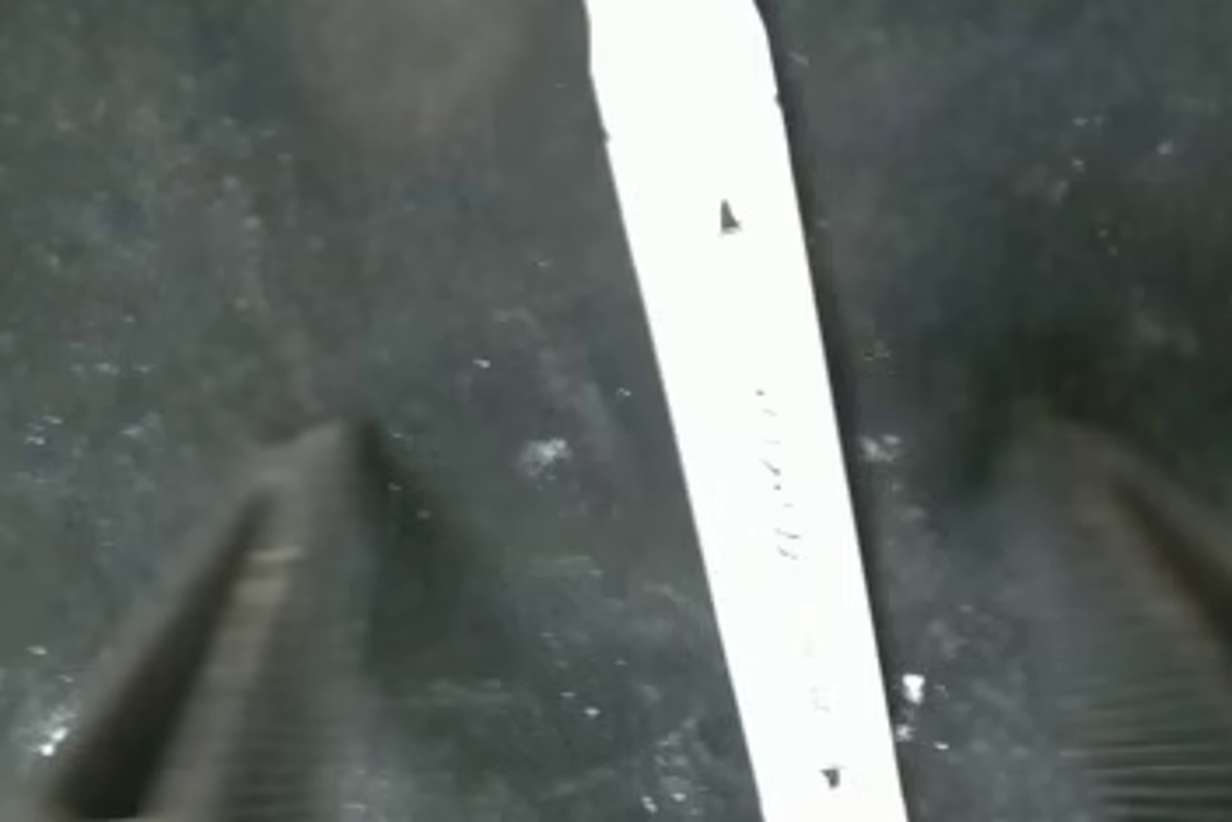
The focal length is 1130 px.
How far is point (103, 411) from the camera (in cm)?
12.0
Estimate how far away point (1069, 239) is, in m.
0.121
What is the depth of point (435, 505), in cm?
12.6
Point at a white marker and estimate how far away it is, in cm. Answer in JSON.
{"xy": [677, 36], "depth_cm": 11.0}
